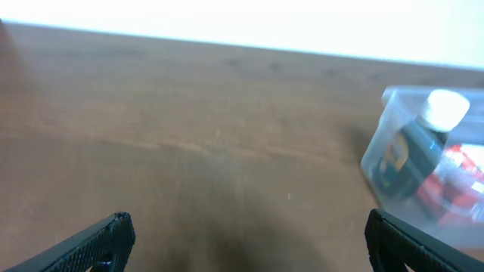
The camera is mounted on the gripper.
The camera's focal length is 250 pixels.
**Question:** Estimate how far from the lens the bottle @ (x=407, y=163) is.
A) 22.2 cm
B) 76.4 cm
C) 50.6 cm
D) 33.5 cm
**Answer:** A) 22.2 cm

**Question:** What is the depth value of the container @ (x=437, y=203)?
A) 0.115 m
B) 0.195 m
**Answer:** B) 0.195 m

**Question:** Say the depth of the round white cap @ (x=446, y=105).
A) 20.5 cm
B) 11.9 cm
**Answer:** A) 20.5 cm

